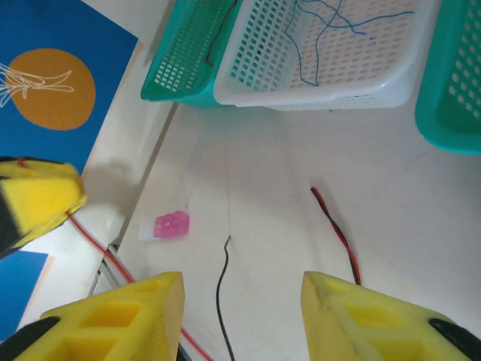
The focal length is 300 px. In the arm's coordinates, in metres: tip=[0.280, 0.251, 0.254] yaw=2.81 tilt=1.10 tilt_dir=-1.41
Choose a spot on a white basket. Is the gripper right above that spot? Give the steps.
White basket: at (364, 71)
Where the gripper would land: (433, 306)
Offset right in the image ≈ -0.008 m
Offset up in the image ≈ 0.271 m
Image right, in the arm's axes = (cos(yaw), sin(yaw)) = (cos(2.81), sin(2.81)) = (-0.946, 0.326)
Image up, in the arm's axes = (-sin(yaw), cos(yaw)) = (-0.326, -0.946)
Move = offset right × image right + offset up × image up = -0.008 × (-0.946, 0.326) + 0.271 × (-0.326, -0.946) = (-0.081, -0.259) m
New position = tip + move = (0.280, 0.251) + (-0.081, -0.259) = (0.199, -0.008) m
Distance to move = √((-0.081)² + (-0.259)²) = 0.271 m
Lined up (within 0.02 m)? 0.271 ≥ 0.02, so no
